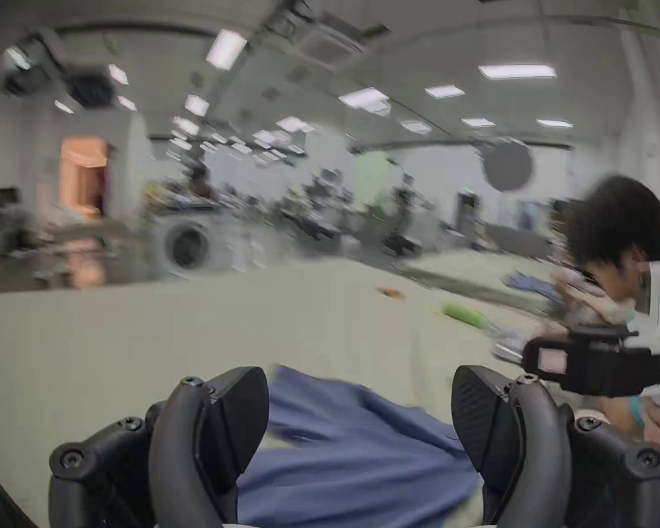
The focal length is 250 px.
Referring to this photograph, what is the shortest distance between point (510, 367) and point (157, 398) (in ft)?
2.597

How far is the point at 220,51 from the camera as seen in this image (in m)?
3.080

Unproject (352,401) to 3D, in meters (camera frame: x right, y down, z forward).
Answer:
(0.035, 0.249, 0.414)

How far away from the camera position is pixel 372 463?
289mm

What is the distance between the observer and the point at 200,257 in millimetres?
2124

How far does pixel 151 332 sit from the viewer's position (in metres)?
0.568

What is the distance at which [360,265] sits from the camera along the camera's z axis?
4.713 feet

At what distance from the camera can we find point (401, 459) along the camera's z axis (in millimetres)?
288

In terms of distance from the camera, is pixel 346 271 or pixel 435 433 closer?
pixel 435 433

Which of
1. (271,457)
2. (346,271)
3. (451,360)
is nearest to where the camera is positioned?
(271,457)

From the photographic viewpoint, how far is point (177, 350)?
0.521 metres

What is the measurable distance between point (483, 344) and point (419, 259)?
165.7 centimetres

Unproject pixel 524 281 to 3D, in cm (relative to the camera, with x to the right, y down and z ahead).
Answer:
(151.4, 15.4, 158.3)

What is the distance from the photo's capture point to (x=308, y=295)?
927mm

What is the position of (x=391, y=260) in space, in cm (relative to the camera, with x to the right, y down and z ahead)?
(105.6, -6.3, 427.6)

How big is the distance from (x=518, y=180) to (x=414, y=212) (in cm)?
238.0

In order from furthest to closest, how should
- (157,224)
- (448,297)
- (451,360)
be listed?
(157,224), (448,297), (451,360)

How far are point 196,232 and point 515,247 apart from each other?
12.071 ft

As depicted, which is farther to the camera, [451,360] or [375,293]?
[375,293]

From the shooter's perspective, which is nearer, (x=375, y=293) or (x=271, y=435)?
(x=271, y=435)

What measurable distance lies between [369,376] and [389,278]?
751mm

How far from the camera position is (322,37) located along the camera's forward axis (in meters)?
2.687

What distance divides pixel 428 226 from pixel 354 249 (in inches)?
65.16
